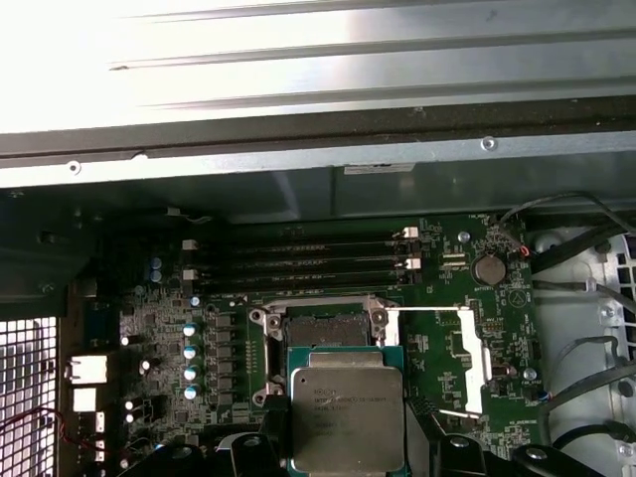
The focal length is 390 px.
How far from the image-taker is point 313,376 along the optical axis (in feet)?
0.472

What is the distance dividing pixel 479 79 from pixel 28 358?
1.174 feet

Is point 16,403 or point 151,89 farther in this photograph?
point 151,89

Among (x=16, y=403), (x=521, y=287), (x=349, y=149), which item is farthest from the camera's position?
(x=521, y=287)

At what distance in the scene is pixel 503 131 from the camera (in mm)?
128

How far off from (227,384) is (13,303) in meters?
0.130

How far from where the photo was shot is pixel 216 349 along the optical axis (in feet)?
0.874

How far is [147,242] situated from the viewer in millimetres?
279

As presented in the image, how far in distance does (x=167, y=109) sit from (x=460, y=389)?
30.0cm

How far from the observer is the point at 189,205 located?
0.229 m

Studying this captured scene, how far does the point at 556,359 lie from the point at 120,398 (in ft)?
0.991

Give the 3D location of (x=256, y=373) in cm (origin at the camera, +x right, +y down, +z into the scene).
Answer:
(-4.2, 8.8, 26.7)

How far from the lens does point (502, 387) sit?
0.847 feet

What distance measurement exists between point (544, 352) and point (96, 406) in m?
0.300

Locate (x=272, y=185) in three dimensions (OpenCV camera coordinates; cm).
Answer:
(-2.1, -2.7, 18.0)

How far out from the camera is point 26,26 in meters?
0.323

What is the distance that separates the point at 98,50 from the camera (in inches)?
12.54

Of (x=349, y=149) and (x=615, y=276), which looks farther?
(x=615, y=276)

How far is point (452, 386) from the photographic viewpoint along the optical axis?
26.2cm

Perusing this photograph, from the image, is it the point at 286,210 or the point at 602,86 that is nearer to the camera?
the point at 286,210

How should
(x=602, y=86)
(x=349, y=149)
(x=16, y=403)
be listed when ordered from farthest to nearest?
(x=602, y=86)
(x=16, y=403)
(x=349, y=149)

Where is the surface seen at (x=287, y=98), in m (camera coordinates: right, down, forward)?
(-0.024, -0.114, 0.309)

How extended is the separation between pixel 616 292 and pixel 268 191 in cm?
24.7
